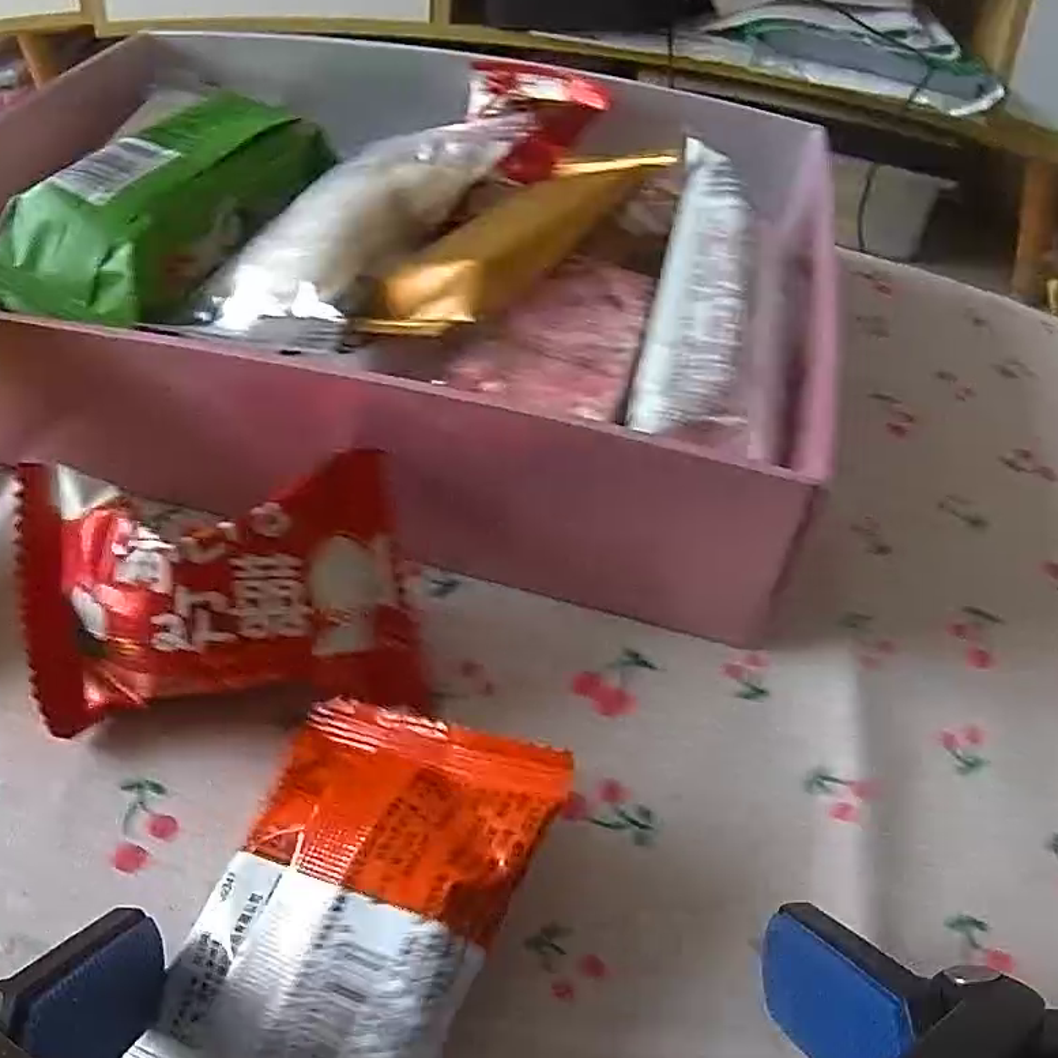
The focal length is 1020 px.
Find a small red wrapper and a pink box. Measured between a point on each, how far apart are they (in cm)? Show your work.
Small red wrapper: at (286, 591), depth: about 17.1 cm
Pink box: at (671, 537), depth: about 18.5 cm
Gap across the image: about 7.0 cm
Depth gap = 18.5 - 17.1 = 1.4 cm
Total distance = sqrt(gap across the image^2 + depth gap^2) = sqrt(7.0^2 + 1.4^2) = 7.1 cm
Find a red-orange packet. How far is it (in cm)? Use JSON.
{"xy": [324, 972], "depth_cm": 13.0}
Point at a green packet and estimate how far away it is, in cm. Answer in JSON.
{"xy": [127, 229], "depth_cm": 21.9}
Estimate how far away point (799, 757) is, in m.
0.186
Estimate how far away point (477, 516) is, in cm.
19.6
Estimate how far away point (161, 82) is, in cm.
32.2
